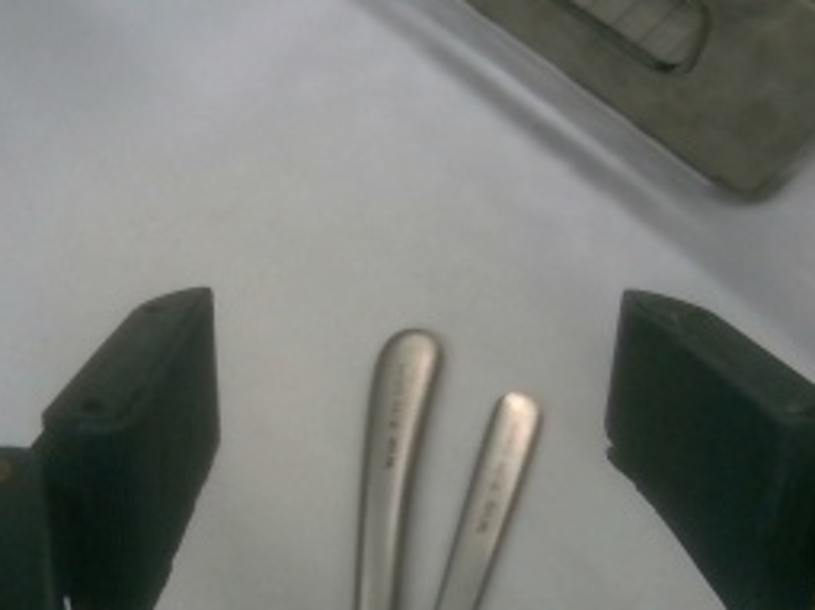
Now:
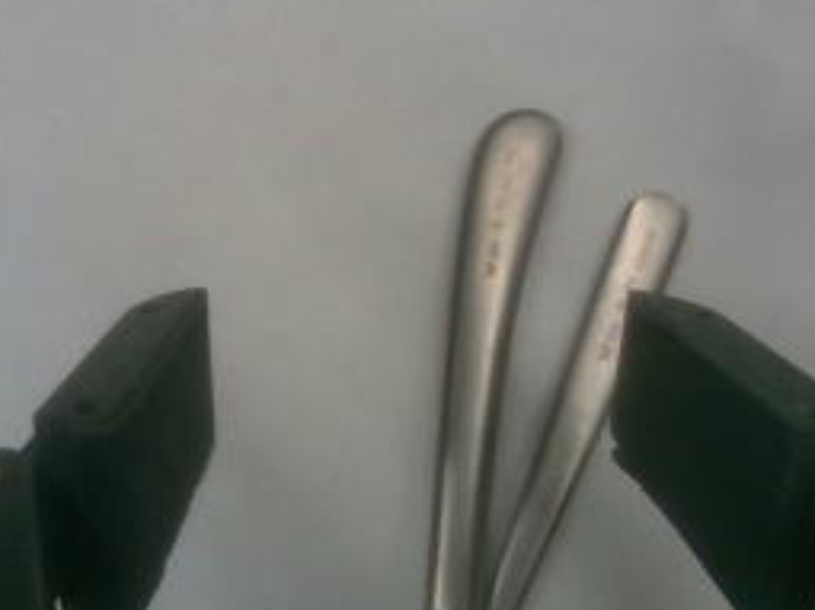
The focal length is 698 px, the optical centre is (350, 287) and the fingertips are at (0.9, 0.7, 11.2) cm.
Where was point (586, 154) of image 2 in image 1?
[462, 364]
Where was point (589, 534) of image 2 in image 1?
out of view
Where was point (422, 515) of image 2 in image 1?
out of view
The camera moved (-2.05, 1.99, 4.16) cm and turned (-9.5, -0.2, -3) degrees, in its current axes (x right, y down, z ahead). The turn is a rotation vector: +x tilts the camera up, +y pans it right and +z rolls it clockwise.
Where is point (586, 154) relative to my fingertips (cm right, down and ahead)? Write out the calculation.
Match in image 1: (462, 364)
Lens distortion: small
Without the rotation = (462, 364) rotated by (9.5, 0.2, 3) degrees = (463, 254)
Parallax in x = 463 - 586 = -123 px
Pixels from centre = 463 - 350 = 113 px
Depth = (focal length * move right - pixels from centre * move ahead) / parallax = (698 * (-2.05) - 113 * 4.16) / (-123) = (-1430.9 - 470.08) / (-123) = -1900.98 / (-123) = 15.5 cm
Right of the camera = (x - centre x) * depth / focal length = (586 - 350) * 15.5 / 698 = 5.2 cm
Down from the camera = (y - centre y) * depth / focal length = (154 - 287) * 15.5 / 698 = -3.0 cm
Offset = (right, down, depth) - fingertips = (5.2, -3.0, 15.5) - (0.9, 0.7, 11.2) = (4.3, -3.7, 4.3) cm
Is that point where the fingertips would close? no
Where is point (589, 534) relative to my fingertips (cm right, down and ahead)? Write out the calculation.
Match in image 1: out of view, so can't triangulate
Depth ~ 14.1 cm
Right of the camera = (x - centre x) * depth / focal length = (589 - 350) * 14.1 / 698 = 4.8 cm
Down from the camera = (y - centre y) * depth / focal length = (534 - 287) * 14.1 / 698 = 5.0 cm
Offset = (right, down, depth) - fingertips = (4.8, 5.0, 14.1) - (0.9, 0.7, 11.2) = (3.9, 4.3, 2.9) cm
Is that point where the fingertips would close? no
